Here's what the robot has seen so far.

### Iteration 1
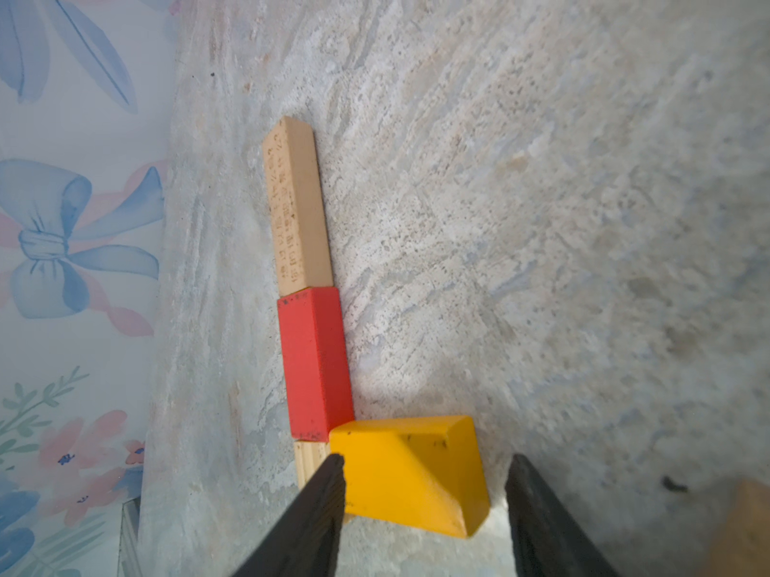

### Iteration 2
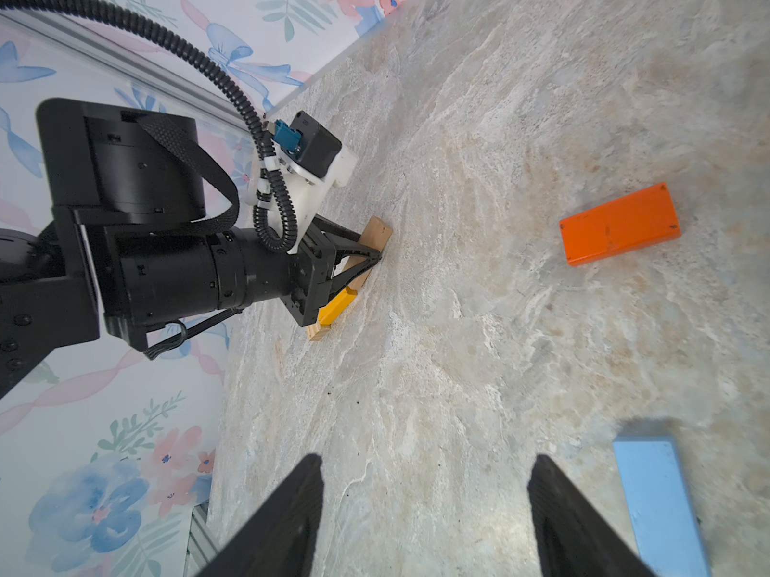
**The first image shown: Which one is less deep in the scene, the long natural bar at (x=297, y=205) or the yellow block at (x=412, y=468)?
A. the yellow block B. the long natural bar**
A

